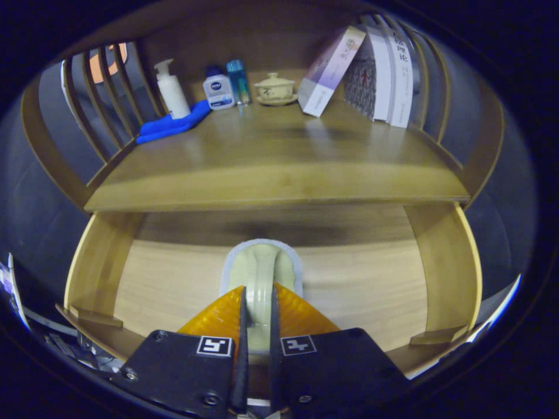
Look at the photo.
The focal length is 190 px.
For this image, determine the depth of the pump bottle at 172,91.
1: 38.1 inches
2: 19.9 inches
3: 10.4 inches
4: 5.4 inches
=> 3
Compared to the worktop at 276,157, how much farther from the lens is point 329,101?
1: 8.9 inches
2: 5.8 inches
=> 2
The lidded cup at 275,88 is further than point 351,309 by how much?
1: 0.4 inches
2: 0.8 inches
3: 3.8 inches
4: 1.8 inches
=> 3
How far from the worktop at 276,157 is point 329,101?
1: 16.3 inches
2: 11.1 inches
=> 2
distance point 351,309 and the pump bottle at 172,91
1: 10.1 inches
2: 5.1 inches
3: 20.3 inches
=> 3
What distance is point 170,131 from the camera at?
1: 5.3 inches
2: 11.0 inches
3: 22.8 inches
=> 2
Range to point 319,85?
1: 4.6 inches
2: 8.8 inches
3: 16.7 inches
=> 2
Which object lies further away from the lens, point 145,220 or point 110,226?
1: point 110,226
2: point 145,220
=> 2
